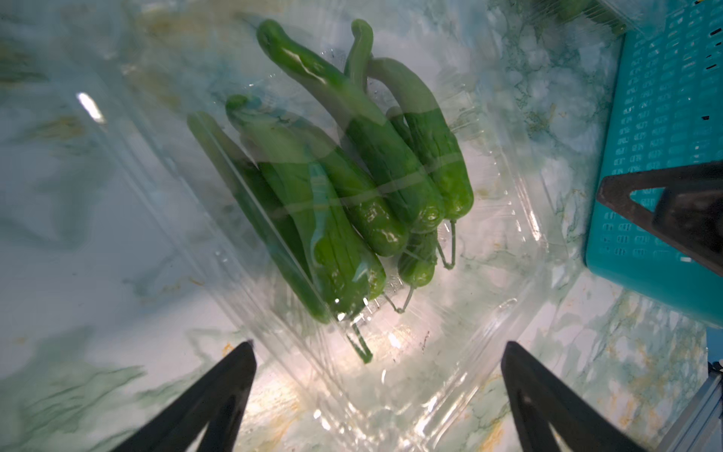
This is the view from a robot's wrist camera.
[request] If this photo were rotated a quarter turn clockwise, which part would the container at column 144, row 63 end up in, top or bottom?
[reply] top
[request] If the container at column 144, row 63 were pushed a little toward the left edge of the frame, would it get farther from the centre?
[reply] yes
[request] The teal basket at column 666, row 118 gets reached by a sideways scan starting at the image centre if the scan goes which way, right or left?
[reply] right
